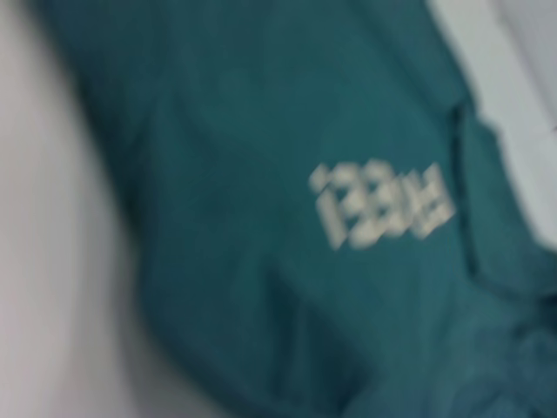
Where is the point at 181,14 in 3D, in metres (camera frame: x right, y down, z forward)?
(-0.050, -0.109, 0.292)

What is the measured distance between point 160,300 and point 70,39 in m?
0.128

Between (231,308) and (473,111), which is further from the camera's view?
(473,111)

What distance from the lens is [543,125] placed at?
2.642 ft

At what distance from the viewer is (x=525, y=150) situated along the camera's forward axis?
2.274 feet

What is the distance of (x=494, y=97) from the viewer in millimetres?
696

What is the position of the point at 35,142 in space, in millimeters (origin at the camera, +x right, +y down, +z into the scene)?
(-100, -30, 225)

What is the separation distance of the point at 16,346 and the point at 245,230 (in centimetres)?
11.6

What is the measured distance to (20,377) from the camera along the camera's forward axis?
185 millimetres

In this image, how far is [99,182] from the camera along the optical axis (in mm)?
238

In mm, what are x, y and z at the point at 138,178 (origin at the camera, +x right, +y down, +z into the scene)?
(-61, -16, 243)

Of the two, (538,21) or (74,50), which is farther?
(538,21)

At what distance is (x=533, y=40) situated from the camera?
833mm

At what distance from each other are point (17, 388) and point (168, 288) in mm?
69

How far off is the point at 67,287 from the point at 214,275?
0.214 ft

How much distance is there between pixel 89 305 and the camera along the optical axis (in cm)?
21.3

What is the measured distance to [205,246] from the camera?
0.819 ft

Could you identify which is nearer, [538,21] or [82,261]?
[82,261]

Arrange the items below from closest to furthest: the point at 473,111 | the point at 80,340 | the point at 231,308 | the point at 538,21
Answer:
the point at 80,340 < the point at 231,308 < the point at 473,111 < the point at 538,21

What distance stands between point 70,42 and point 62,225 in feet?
0.291

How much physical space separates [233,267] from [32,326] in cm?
9.2

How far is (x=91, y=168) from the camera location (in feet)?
0.781

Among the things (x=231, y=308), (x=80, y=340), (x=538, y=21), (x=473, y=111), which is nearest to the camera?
(x=80, y=340)
